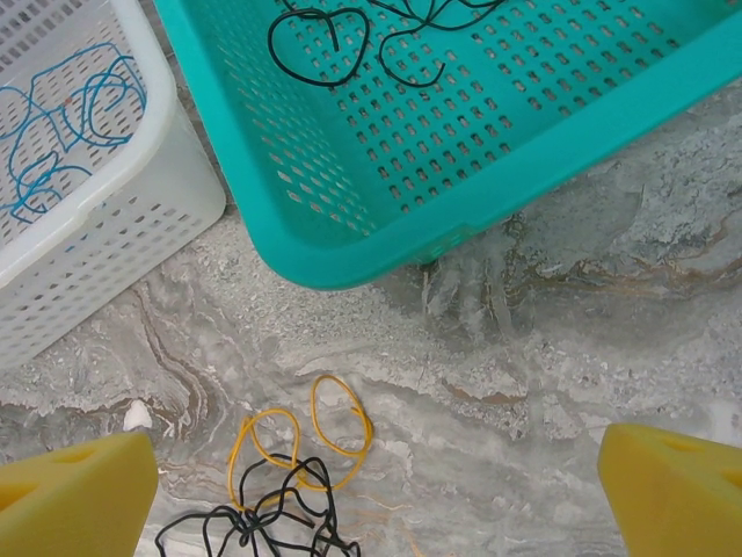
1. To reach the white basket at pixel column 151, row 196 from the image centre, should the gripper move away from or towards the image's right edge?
Away from.
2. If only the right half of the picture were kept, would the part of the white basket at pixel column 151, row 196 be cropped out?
Yes.
